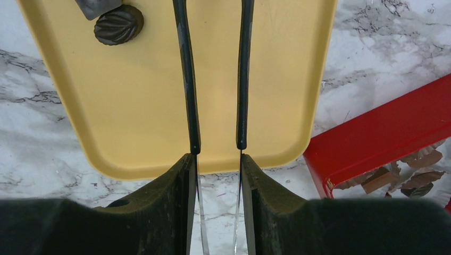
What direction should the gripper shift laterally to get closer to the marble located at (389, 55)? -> Right.
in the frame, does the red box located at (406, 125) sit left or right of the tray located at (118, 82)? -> Right.
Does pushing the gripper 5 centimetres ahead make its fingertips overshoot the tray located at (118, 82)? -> No.
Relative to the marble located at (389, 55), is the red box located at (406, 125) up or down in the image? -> Down.
